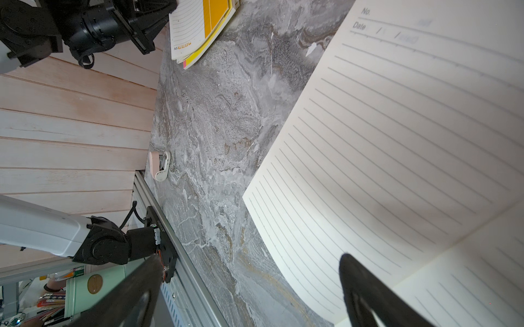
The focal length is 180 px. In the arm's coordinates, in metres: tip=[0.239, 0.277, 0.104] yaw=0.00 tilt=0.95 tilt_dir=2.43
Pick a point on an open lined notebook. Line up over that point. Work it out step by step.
Open lined notebook: pixel (397, 141)
Going straight down, the gripper lands at: (330, 232)
Gap right in the image ≈ 0.050 m
Gap up in the image ≈ 0.067 m
Image right, in the arm's axes = (cos(yaw), sin(yaw)) = (cos(0.00), sin(0.00)) = (1.000, 0.000)
Image up, in the arm's axes = (-sin(yaw), cos(yaw)) = (0.000, 1.000)
Move = gap right · image right + gap up · image up = 0.050 · (1.000, 0.000) + 0.067 · (0.000, 1.000) = (0.050, 0.067) m
Target = tip + move = (0.239, 0.277) + (0.050, 0.067) = (0.289, 0.344) m
Distance to move = √(0.050² + 0.067²) = 0.084 m
Lined up before the move (within 0.02 m)? 0.084 ≥ 0.02, so no
